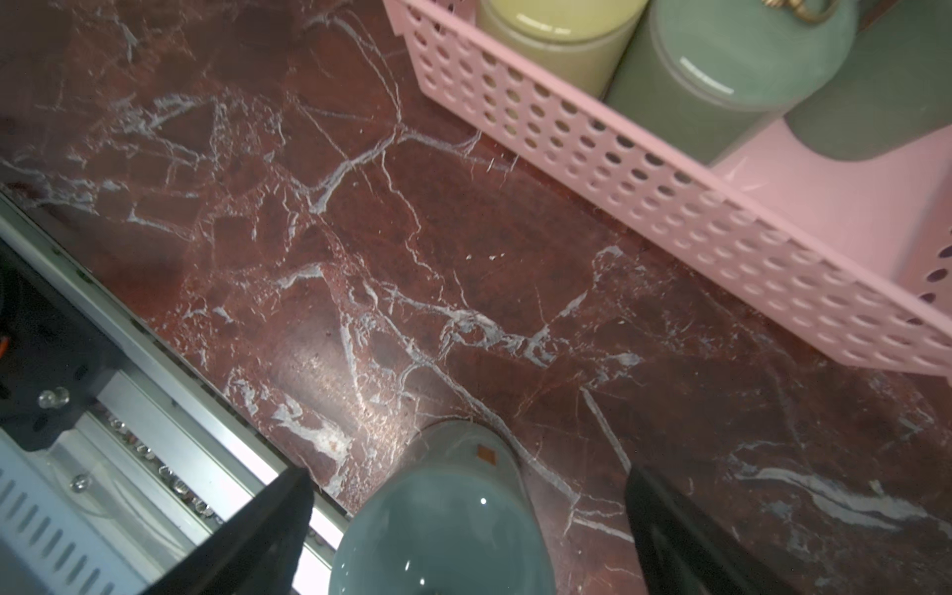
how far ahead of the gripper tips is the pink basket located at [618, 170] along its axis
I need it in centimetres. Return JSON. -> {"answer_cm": 11.5}
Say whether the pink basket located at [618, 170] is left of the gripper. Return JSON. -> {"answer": false}
